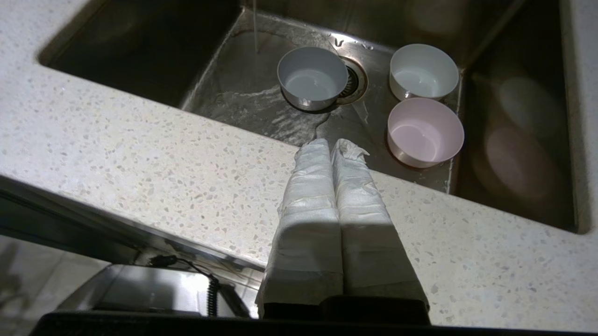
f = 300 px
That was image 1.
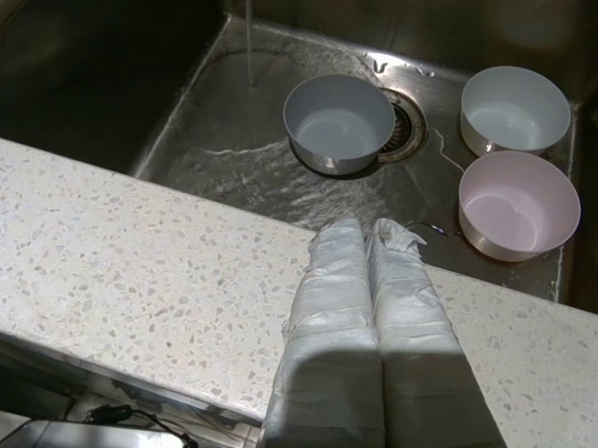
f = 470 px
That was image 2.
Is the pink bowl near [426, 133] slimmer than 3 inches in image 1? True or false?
False
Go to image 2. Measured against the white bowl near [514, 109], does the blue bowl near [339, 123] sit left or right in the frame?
left
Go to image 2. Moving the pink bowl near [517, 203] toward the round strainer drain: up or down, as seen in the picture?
up
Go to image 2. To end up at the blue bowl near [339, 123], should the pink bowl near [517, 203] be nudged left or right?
left
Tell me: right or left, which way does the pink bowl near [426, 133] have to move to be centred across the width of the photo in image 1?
left
